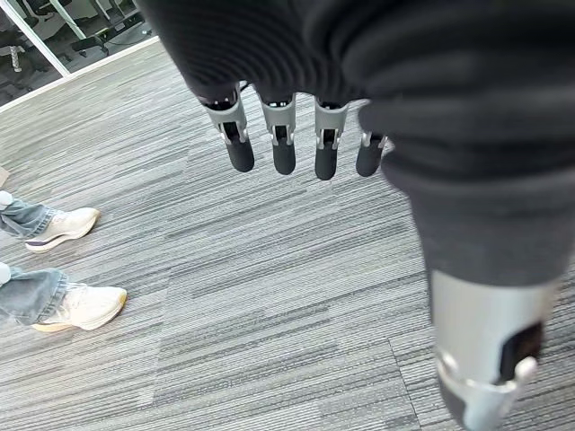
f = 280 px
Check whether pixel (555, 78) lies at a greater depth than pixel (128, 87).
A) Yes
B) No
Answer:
B
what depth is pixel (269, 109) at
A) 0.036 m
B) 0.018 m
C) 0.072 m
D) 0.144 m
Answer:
D
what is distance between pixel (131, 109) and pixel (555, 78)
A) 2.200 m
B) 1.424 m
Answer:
B
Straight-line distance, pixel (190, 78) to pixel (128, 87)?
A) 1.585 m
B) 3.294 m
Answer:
A
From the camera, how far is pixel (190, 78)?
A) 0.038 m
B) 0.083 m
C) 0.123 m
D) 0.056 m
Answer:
B
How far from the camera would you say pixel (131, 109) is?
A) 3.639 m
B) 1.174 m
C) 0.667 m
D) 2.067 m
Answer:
B
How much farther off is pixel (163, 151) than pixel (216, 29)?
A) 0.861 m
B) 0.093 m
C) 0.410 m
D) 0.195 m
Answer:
A
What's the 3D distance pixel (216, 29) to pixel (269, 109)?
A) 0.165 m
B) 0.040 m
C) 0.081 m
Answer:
C
